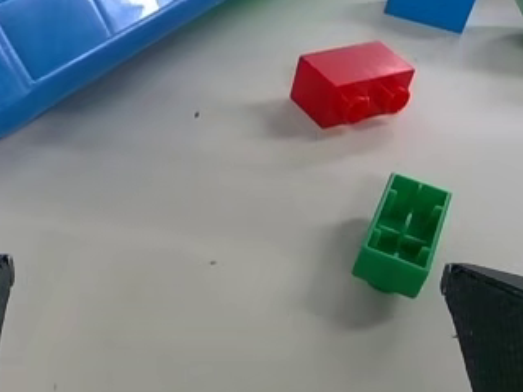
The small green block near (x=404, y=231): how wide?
roughly 1.7 cm
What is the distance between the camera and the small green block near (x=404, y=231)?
About 15.8 cm from the camera.
